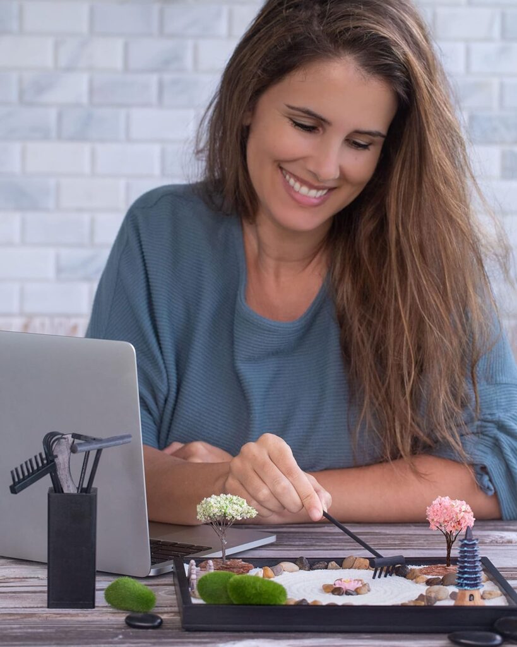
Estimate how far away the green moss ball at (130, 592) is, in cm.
135.5
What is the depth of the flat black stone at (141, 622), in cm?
132.1
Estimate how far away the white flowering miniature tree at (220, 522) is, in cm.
142.5
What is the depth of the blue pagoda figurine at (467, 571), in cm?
138.9
